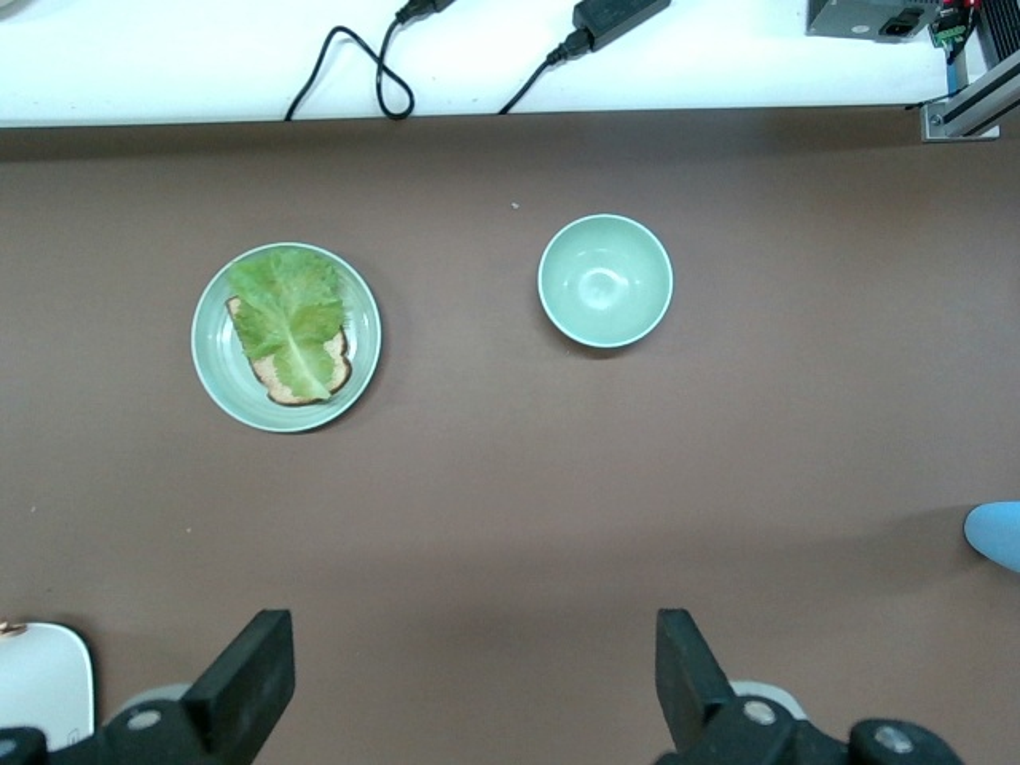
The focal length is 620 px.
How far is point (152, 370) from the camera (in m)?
0.667
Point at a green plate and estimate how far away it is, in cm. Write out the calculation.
Position in the image: (228, 378)
Edges: (192, 337), (381, 337)
Size in the image = 381 - 192 = 189 px
Real size ≈ 19.9 cm
Distance = focal length × real size / size in the image = 620 × 19.9 / 189 = 65.3 cm
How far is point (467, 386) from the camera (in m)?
0.665
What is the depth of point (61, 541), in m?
0.657
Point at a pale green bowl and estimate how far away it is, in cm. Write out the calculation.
Position in the image: (603, 270)
Edges: (537, 280), (671, 280)
Size in the image = 671 - 537 = 134 px
Real size ≈ 13.6 cm
Distance = focal length × real size / size in the image = 620 × 13.6 / 134 = 62.9 cm
